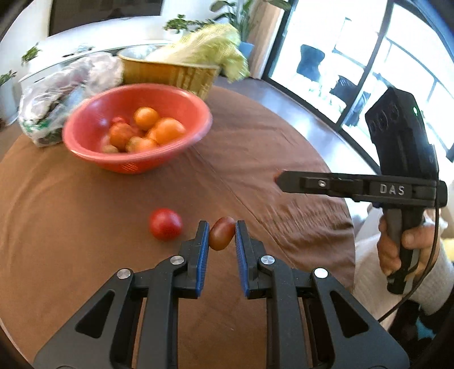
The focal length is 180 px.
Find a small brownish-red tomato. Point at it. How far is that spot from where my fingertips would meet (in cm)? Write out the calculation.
Where the fingertips would meet: pixel (221, 227), depth ≈ 13.1 cm
Small brownish-red tomato: pixel (222, 233), depth ≈ 11.5 cm
Forward = object depth − fingertip depth = 11.5 − 13.1 = -1.6 cm
Right of the fingertips ≈ 0.1 cm
Down from the fingertips ≈ 0.0 cm
Total distance = √(forward² + right² + down²) = √((-1.6)² + 0.1² + 0.0²) = 1.6 cm
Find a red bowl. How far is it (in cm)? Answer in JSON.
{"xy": [94, 153], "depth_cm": 13.0}
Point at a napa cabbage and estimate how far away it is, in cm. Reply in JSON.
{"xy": [207, 45], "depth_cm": 25.0}
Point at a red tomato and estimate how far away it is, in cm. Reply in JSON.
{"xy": [165, 223], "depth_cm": 14.2}
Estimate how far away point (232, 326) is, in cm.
11.4
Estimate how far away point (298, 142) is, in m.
0.34
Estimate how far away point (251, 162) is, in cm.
25.9
